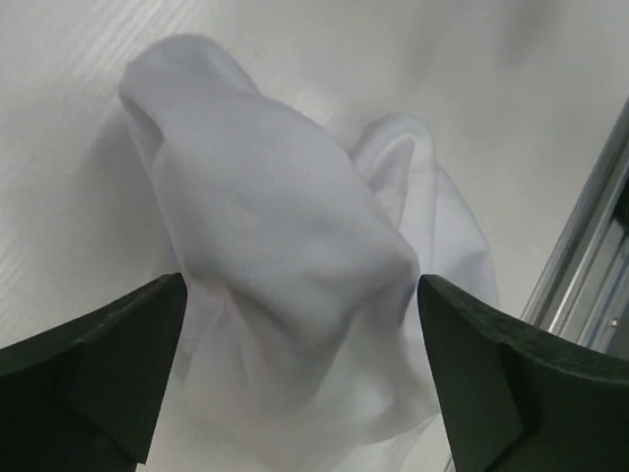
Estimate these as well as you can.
Along the optical axis, the surface at (x=327, y=117) lies beyond the surface at (x=257, y=114) by 10.1 cm.
The photo places the surface at (x=267, y=366) at a depth of 15.9 cm.
The camera's distance to the surface at (x=329, y=372) is greater than its distance to the surface at (x=82, y=352) by 7.3 cm.
Relative to the camera, the surface at (x=588, y=325) sits at a depth of 40.1 cm.
The surface at (x=566, y=11) sits 33.6 cm from the camera.
The segment joining the surface at (x=329, y=372) and the surface at (x=257, y=114) has a length of 9.4 cm.
